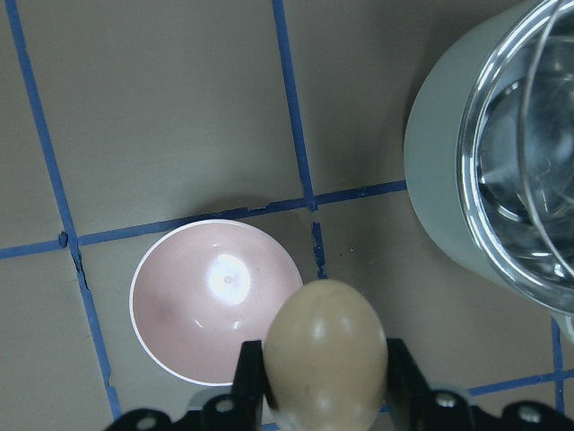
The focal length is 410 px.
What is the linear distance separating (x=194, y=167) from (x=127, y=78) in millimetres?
100

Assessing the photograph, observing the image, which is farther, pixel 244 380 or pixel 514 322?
pixel 514 322

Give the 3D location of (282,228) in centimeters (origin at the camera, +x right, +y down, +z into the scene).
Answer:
(-0.9, 1.4, 41.0)

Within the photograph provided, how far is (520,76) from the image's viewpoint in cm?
33.6

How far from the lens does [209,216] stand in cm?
40.5

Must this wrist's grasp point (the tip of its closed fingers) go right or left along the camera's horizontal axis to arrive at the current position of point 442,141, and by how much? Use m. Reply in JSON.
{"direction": "right", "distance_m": 0.092}

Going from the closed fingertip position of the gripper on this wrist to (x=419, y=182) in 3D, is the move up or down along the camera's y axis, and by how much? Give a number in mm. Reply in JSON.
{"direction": "up", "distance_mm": 84}

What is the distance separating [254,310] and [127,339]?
0.137 m

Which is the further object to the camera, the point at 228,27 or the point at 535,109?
the point at 228,27

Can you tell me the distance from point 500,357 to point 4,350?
1.692 ft

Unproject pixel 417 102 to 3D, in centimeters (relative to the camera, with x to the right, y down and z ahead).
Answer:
(10.6, -9.3, 34.7)

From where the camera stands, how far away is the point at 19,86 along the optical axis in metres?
0.378

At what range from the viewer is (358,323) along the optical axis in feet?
0.481

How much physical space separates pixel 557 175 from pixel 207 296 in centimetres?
33.9

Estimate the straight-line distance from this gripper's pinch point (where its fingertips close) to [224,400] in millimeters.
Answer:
56

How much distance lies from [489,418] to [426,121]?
0.247 metres

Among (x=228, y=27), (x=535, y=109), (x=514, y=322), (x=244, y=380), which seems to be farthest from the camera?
(x=514, y=322)

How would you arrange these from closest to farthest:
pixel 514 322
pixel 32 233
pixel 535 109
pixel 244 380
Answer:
pixel 244 380, pixel 535 109, pixel 32 233, pixel 514 322

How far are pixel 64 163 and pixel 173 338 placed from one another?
0.639 ft

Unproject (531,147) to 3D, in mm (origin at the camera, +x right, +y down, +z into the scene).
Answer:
(206, -57, 355)

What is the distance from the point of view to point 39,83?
0.379 metres

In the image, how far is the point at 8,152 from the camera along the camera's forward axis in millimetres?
388

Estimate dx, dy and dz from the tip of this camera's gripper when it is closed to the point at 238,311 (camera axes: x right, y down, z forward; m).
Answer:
(-0.064, 0.037, 0.249)

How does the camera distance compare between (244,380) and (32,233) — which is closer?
(244,380)

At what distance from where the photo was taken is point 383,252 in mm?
417

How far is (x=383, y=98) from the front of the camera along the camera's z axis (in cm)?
39.1

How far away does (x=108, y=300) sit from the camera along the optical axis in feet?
1.366
